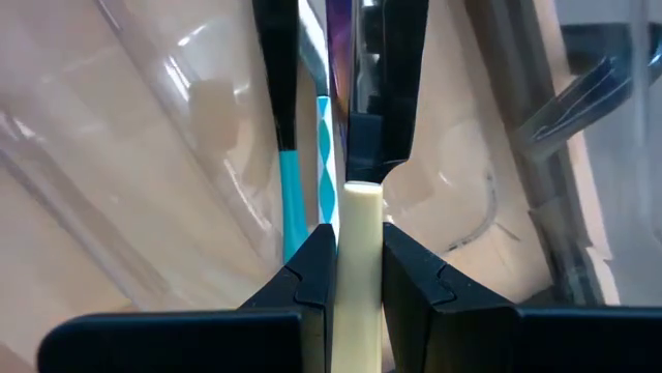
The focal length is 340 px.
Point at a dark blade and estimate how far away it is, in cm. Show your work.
Pixel: (391, 20)
Opposite edges: (352, 89), (417, 91)
Size in the image = √((417 − 352)² + (91 − 89)²) = 65 px
Real size ≈ 2.0 cm
Depth = focal length × real size ÷ size in the image = 340 × 2.0 ÷ 65 = 10.5 cm
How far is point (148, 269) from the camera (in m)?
0.191
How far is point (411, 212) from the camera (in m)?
0.195
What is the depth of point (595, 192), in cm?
19.1
